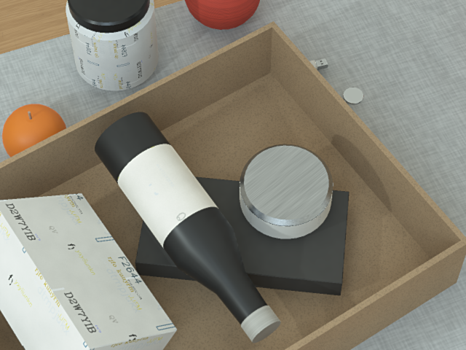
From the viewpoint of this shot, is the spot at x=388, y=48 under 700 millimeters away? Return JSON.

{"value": false}

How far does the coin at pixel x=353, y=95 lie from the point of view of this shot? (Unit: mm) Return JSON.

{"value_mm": 1204}

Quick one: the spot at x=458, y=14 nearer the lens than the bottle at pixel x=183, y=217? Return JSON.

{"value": false}

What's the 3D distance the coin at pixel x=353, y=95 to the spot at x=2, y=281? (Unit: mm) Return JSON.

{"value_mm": 413}

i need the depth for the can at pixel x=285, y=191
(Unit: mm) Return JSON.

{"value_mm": 1067}

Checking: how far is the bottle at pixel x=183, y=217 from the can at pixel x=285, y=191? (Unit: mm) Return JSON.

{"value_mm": 103}

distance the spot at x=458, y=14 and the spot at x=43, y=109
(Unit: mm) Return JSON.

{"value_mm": 457}

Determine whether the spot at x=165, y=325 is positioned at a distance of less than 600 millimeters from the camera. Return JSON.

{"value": false}

